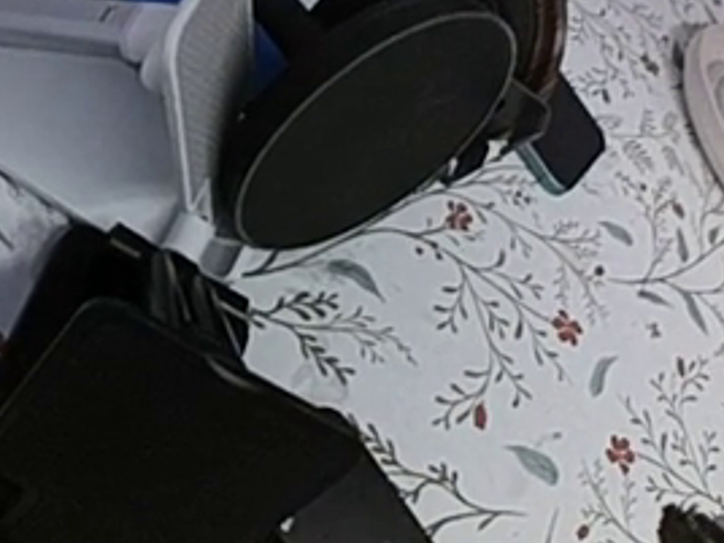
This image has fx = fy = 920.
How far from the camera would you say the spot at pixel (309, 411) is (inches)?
7.4 in.
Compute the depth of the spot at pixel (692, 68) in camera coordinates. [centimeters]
58.9 cm.
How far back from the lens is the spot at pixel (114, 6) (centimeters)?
25.7 cm.
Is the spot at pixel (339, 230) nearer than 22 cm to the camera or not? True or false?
False.
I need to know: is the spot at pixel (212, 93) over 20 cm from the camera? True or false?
True.
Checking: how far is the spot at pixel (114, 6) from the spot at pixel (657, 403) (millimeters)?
318 mm.
